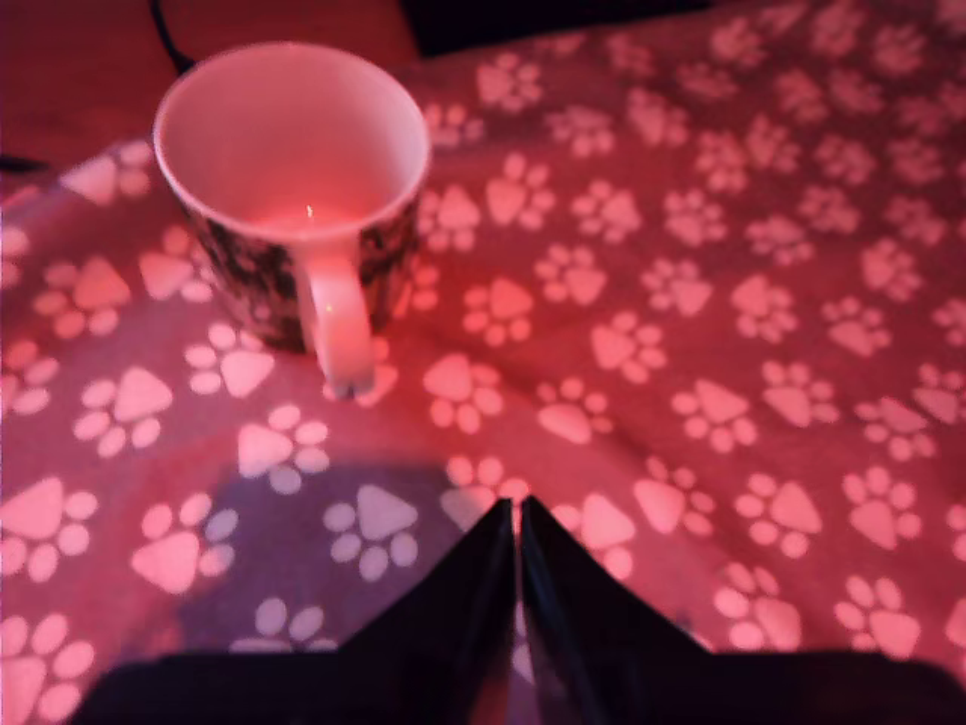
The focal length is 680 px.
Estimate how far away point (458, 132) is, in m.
0.315
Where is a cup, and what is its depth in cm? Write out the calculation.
Pixel: (290, 168)
Edge pixels: (238, 321), (333, 49)
Span in the image = √((333 − 238)² + (321 − 49)²) = 288 px
True span ≈ 10.1 cm
Distance from the camera = focal length × true span ÷ span in the image = 680 × 10.1 ÷ 288 = 23.8 cm
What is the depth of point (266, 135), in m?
0.248
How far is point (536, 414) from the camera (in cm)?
26.4
